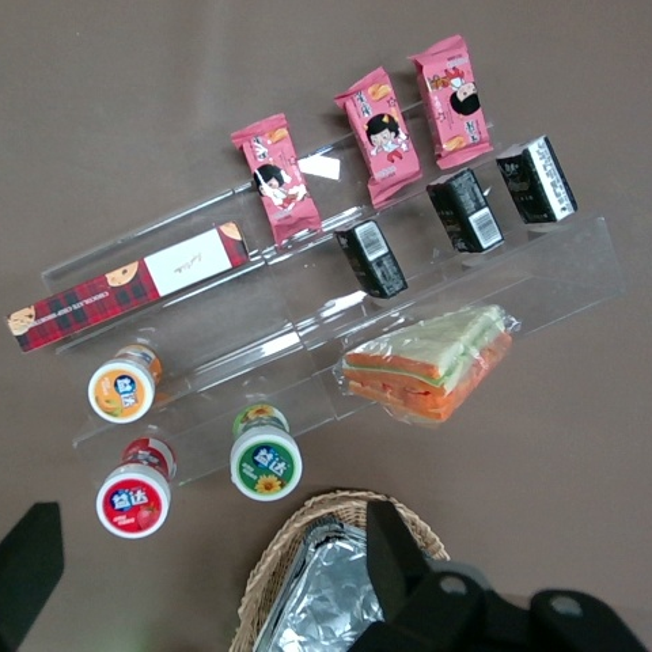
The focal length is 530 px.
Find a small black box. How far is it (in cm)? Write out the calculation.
Location: (371, 258)
Edge pixels: (355, 227), (390, 296)
Apparent span = √((390 − 355)² + (296 − 227)²) = 77 px
Physical span ≈ 7.0 cm
Distance from the camera = focal length × physical span ÷ apparent span = 530 × 7.0 ÷ 77 = 48.2 cm
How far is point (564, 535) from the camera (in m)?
0.67
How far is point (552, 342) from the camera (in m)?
0.63
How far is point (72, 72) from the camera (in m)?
0.57
